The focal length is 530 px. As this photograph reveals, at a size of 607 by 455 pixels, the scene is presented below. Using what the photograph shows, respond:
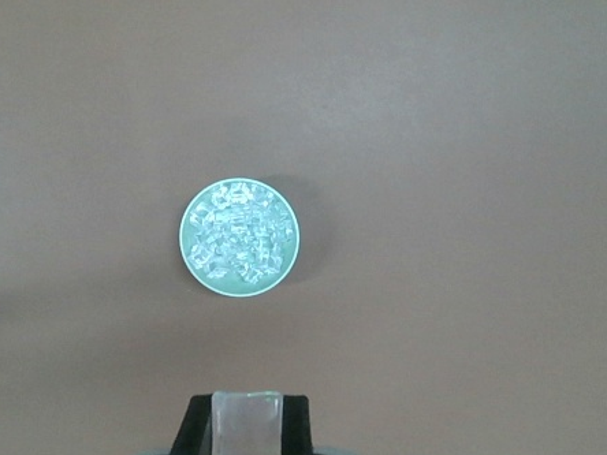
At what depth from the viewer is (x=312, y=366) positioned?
666 millimetres

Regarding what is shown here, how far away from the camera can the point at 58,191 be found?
62.8 centimetres

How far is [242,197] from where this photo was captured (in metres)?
0.601

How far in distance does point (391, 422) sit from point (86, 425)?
1.284 ft

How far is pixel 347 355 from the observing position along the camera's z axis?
2.184ft

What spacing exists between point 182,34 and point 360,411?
51.1 cm

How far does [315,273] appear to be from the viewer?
652 millimetres

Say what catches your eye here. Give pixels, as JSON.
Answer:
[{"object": "clear cube", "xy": [246, 439]}]

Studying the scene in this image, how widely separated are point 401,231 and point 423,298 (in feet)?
0.291

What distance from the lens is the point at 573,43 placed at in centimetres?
63.0

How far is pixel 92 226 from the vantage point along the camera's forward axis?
63.4cm

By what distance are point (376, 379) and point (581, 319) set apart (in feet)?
0.877

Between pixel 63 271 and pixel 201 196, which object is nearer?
pixel 201 196

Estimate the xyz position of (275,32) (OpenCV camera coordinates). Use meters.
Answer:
(-0.033, -0.228, 0.616)

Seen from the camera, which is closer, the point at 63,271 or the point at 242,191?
the point at 242,191

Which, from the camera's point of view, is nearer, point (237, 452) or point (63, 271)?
point (237, 452)

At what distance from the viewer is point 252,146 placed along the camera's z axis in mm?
631

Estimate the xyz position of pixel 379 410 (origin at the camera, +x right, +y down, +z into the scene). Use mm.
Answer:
(96, 234, 676)
